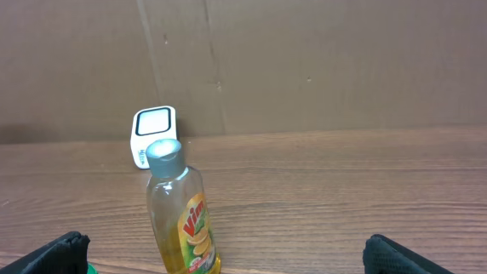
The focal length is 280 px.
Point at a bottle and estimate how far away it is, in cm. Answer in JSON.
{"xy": [177, 203], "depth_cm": 24.1}
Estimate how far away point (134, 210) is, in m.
0.432
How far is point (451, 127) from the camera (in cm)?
54.3
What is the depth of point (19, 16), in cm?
63.9
